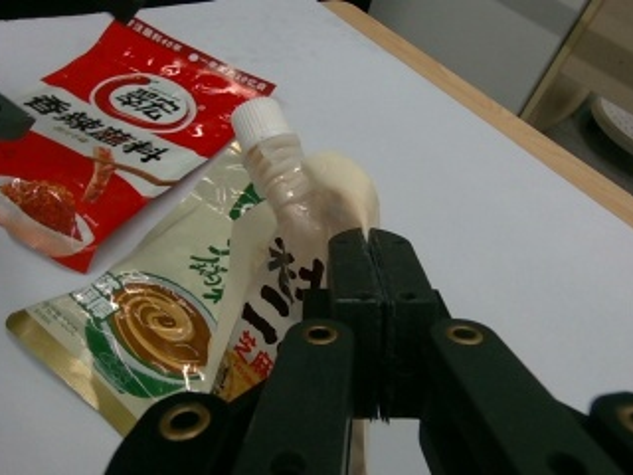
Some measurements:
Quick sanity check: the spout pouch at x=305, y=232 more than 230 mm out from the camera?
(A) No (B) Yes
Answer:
A
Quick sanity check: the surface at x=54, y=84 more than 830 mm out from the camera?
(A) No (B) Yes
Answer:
A
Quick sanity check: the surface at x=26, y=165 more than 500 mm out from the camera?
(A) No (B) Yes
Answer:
A
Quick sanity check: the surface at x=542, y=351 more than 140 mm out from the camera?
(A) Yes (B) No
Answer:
A
